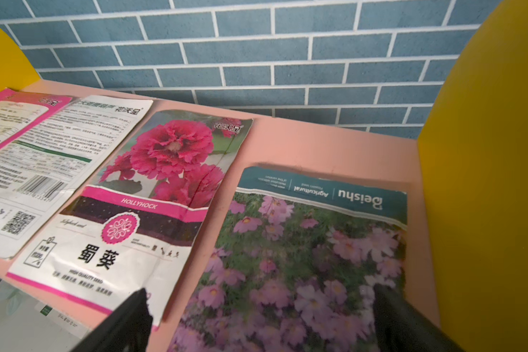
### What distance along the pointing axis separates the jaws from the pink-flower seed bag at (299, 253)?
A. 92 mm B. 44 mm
B.

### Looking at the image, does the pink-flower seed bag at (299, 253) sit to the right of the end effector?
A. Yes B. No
A.

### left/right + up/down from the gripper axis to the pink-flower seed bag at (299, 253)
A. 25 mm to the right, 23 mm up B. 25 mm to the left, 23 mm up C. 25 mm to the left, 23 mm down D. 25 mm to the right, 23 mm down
D.

